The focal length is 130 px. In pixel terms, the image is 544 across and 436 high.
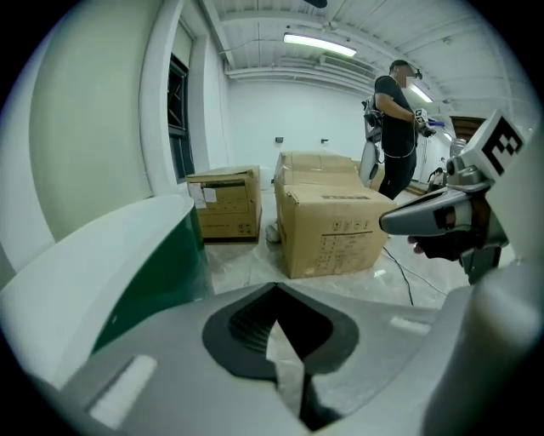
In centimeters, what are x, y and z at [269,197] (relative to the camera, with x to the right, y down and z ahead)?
(-7.8, -36.5, 201.6)

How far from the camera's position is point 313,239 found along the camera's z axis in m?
0.541

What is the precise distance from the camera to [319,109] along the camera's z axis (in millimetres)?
2307

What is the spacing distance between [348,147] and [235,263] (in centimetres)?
356.8

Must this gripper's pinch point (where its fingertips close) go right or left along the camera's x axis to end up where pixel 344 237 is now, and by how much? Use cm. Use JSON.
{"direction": "right", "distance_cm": 31.1}

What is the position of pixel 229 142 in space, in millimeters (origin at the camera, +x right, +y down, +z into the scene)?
(-874, -1529, 2211)

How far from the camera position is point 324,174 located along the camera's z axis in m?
0.776

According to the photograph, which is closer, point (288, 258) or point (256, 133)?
point (288, 258)

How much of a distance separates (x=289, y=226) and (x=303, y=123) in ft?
9.732

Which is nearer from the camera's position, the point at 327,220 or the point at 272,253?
the point at 327,220

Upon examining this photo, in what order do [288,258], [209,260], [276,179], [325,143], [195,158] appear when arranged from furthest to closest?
[325,143] > [195,158] > [276,179] > [209,260] > [288,258]

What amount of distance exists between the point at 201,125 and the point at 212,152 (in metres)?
0.383

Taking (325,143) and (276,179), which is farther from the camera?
(325,143)

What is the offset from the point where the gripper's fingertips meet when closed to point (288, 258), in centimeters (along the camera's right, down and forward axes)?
(6.8, 14.2, 54.6)

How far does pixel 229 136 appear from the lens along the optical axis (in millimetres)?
2180

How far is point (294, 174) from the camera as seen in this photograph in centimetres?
76.2

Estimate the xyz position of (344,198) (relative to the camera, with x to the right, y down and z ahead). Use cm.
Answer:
(30.5, -9.6, 51.2)

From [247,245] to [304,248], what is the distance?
521mm

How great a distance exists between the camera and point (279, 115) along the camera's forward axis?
7.704 feet

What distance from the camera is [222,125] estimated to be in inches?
70.80

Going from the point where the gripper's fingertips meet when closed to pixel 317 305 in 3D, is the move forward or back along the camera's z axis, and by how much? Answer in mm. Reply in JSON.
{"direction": "back", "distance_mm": 48}

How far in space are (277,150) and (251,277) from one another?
278.1cm

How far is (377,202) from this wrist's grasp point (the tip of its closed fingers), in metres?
0.608

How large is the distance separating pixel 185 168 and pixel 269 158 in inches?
72.76

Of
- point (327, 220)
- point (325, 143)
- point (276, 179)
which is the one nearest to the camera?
point (327, 220)

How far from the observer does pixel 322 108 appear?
229.6 centimetres

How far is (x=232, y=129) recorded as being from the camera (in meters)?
2.390
